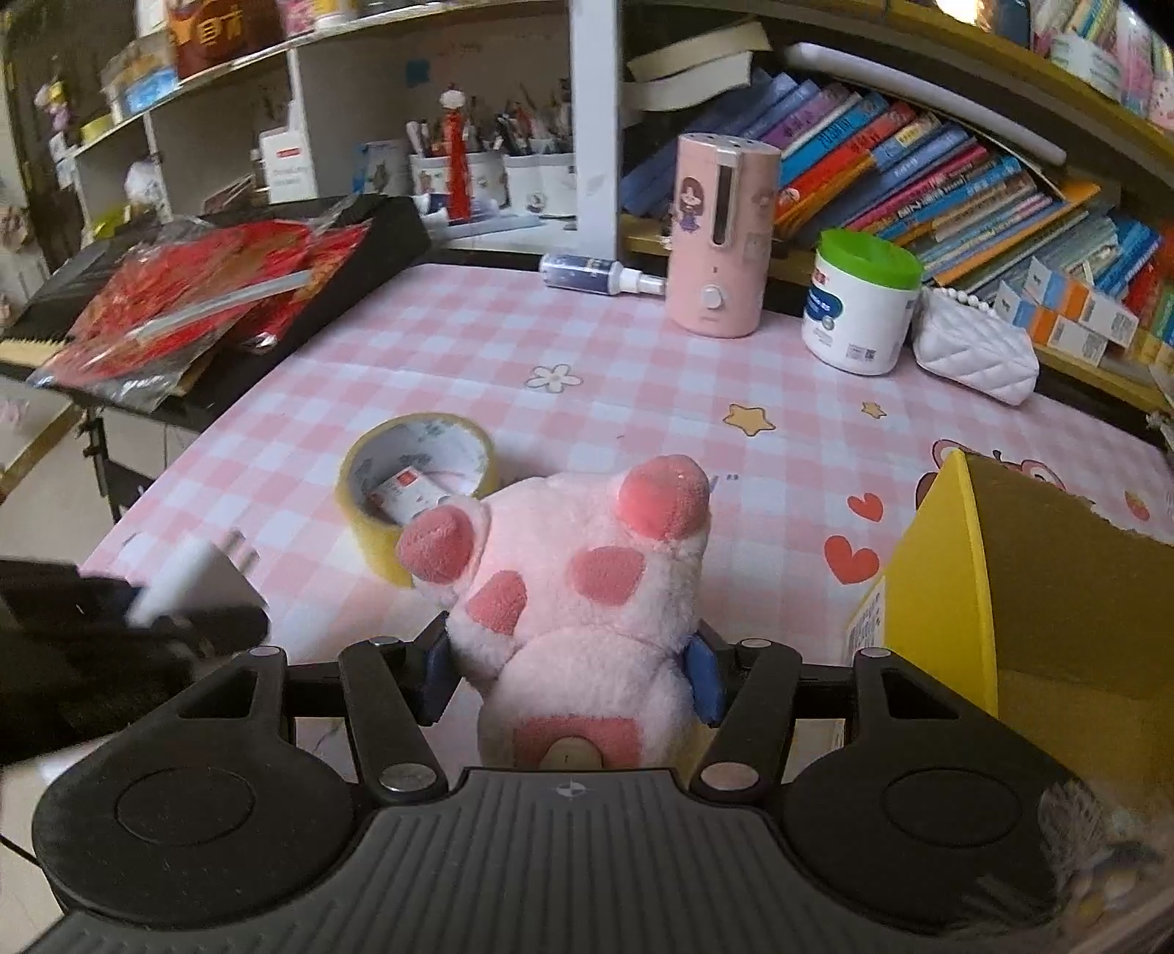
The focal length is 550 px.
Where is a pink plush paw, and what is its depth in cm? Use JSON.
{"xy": [580, 588], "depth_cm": 11.5}
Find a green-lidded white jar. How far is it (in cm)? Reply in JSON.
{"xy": [863, 301], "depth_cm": 36.2}
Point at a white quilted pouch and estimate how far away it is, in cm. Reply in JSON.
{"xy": [976, 356], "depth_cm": 36.6}
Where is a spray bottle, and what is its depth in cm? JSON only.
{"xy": [595, 274], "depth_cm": 48.5}
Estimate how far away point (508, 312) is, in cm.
47.9
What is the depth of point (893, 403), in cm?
38.2
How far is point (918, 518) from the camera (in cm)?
18.2
